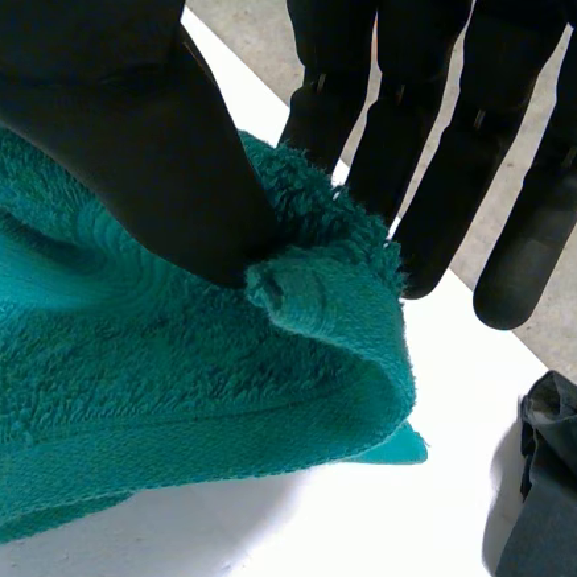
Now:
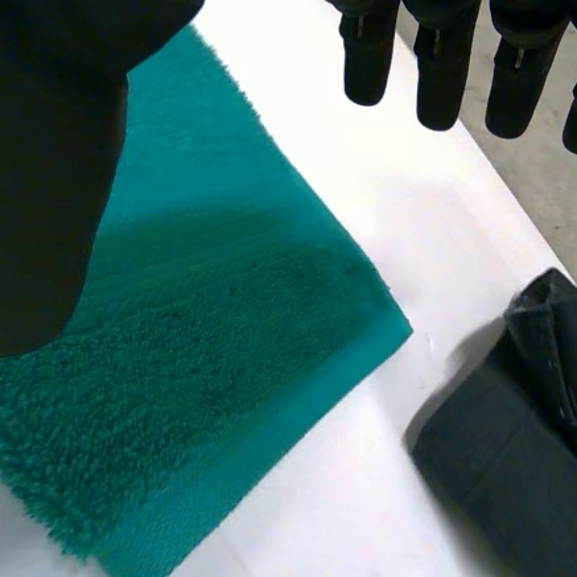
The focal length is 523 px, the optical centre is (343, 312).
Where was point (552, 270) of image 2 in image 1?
[551, 372]
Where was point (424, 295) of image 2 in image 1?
[454, 414]
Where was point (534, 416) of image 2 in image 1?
out of view
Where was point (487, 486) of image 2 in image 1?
out of view
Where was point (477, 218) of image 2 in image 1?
[467, 332]
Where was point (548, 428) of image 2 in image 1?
out of view
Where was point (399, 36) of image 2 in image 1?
hidden
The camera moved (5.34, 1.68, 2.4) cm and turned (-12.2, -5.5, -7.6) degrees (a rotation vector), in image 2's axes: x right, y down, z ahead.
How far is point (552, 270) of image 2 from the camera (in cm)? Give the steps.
In image 1: (551, 372)
Lens distortion: small
Without the rotation = (551, 372) rotated by (12.2, 5.5, 7.6) degrees = (607, 292)
Shift in x = 607 - 552 = 55 px
Pixels from centre = 607 - 343 = 264 px
Depth = (focal length · move right - pixels from centre · move ahead) / shift = (523 · 5.34 - 264 · 2.4) / 55 = (2792.82 - 633.6) / 55 = 2159.22 / 55 = 39.3 cm
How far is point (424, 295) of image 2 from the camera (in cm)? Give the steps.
In image 1: (454, 414)
Lens distortion: small
Without the rotation = (454, 414) rotated by (12.2, 5.5, 7.6) degrees = (497, 320)
Shift in x = 497 - 424 = 73 px
Pixels from centre = 497 - 343 = 154 px
Depth = (focal length · move right - pixels from centre · move ahead) / shift = (523 · 5.34 - 154 · 2.4) / 73 = (2792.82 - 369.6) / 73 = 2423.22 / 73 = 33.2 cm
